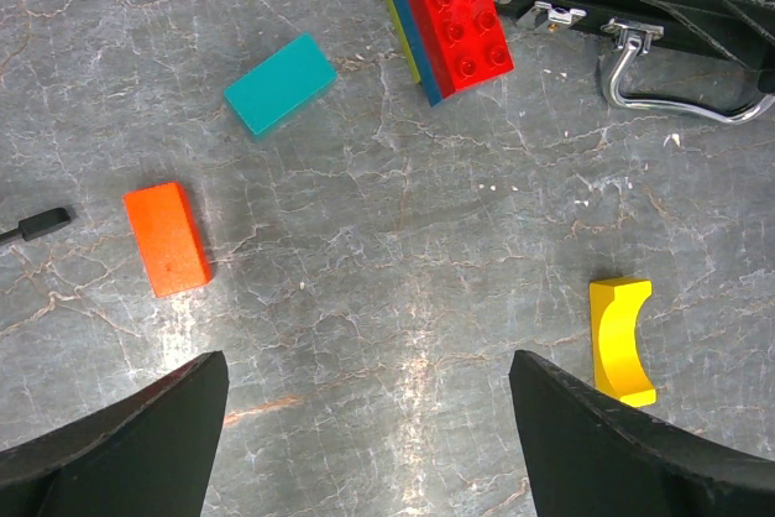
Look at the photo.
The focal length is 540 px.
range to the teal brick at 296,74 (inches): 10.0
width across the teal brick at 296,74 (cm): 2.5
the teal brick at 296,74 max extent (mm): 50
